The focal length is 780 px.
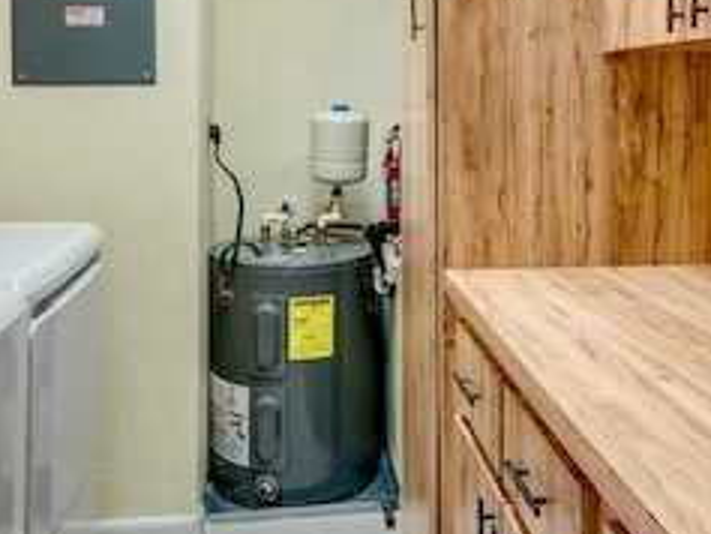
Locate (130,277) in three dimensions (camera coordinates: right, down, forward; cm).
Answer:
(-68, 3, 226)

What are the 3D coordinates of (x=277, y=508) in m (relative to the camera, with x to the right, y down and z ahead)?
(-0.28, 0.76, 2.63)

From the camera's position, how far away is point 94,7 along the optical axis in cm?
208

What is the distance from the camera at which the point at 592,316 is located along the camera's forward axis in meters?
1.44

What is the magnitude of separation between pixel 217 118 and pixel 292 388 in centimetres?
102

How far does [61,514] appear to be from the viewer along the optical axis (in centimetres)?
179

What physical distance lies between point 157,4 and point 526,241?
3.94 ft

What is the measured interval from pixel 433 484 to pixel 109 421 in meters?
0.99

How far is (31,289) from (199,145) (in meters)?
1.01

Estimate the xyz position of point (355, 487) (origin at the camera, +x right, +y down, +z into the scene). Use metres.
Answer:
(-0.05, 0.71, 2.79)

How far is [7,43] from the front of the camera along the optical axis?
6.67 ft

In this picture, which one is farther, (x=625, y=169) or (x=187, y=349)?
(x=187, y=349)

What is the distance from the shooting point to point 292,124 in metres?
2.94

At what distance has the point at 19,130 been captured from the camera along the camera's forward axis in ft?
6.85

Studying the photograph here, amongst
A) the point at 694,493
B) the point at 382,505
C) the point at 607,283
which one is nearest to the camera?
the point at 694,493

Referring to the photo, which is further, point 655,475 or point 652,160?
point 652,160

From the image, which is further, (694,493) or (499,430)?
(499,430)

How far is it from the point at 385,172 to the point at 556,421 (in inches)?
78.5

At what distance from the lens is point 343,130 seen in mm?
2768

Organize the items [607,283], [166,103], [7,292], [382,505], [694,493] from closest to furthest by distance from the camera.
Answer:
[694,493] → [7,292] → [607,283] → [166,103] → [382,505]

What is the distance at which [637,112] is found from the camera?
177cm

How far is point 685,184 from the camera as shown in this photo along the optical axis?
184 cm

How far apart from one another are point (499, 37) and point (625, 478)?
3.38 feet
